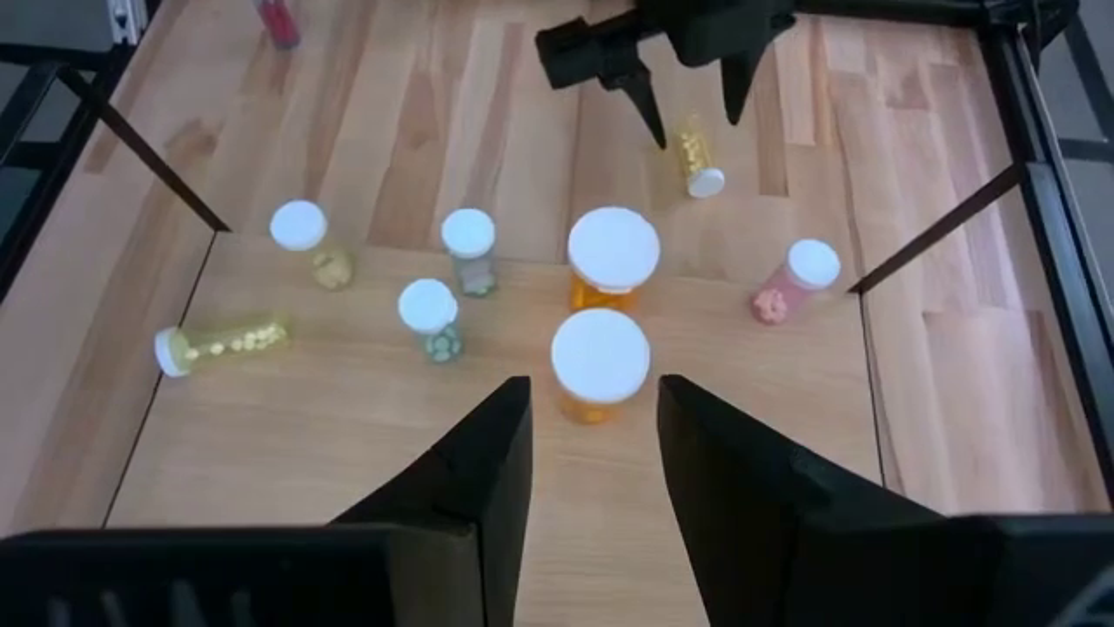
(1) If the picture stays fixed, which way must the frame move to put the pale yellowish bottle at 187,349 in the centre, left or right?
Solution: Left
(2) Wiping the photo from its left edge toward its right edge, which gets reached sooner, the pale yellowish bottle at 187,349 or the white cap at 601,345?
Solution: The pale yellowish bottle
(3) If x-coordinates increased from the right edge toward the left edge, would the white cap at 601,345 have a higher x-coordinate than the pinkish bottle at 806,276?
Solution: Yes
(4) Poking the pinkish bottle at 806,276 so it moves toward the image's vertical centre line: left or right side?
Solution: Right
